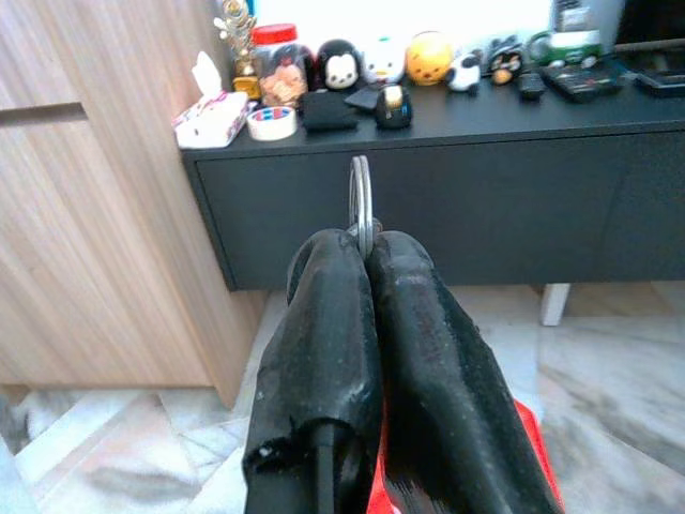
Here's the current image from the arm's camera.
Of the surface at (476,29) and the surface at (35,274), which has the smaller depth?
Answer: surface at (35,274)
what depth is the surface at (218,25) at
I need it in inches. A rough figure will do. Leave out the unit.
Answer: 37
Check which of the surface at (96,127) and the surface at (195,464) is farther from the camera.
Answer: surface at (195,464)
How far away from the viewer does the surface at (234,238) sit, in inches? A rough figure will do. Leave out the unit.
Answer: 36
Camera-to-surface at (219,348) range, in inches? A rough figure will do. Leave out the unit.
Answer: 37
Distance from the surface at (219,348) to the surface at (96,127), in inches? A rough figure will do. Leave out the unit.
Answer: 20
